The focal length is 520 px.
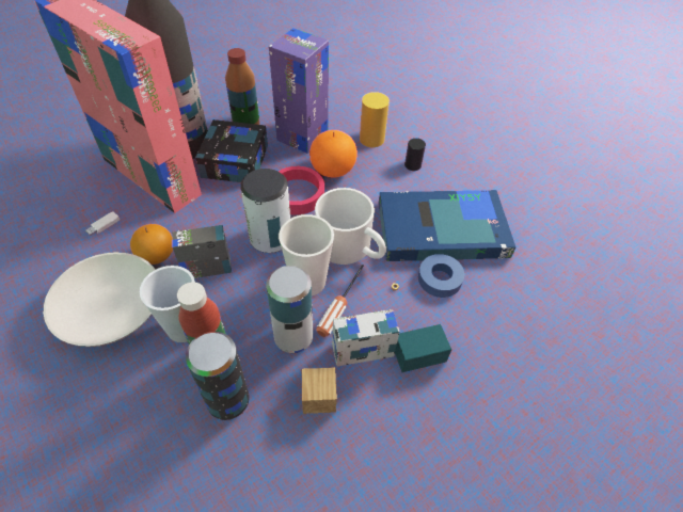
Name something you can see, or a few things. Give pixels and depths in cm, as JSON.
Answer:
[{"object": "bowl", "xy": [98, 300], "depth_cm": 73.6}, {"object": "box", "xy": [202, 251], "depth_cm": 72.4}]

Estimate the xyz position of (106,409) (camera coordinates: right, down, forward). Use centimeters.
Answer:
(-29.3, 19.1, 64.3)

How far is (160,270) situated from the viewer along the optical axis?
65.5 centimetres

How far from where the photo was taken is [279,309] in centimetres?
61.0

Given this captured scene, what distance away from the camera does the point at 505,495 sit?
594 millimetres

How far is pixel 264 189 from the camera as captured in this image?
71.6cm

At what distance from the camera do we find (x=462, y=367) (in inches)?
27.24

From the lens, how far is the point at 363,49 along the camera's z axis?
1.168 m

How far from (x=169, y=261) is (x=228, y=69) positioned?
354 millimetres

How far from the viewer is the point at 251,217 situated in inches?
29.18

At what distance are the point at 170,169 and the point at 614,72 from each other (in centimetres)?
97.4

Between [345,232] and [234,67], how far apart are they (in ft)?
1.236

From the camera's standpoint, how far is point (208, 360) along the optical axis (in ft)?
1.779

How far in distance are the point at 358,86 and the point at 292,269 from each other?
598mm

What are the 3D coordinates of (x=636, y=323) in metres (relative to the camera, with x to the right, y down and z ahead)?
(0.424, 0.097, 0.742)

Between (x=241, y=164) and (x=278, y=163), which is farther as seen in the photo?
(x=278, y=163)

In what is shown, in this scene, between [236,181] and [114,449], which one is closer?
[114,449]

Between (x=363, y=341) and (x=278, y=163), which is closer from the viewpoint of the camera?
(x=363, y=341)
